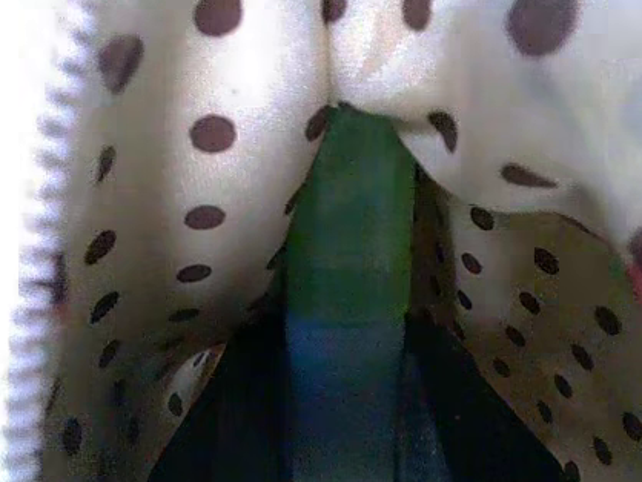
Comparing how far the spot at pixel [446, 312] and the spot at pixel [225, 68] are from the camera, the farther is the spot at pixel [446, 312].
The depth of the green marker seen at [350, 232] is 3.0 inches.
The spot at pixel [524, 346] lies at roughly 3.6 inches from the camera.
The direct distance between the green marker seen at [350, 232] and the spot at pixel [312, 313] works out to 0.5 inches.
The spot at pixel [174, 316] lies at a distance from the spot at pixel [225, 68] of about 1.2 inches.
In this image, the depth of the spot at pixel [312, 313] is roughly 3.1 inches.
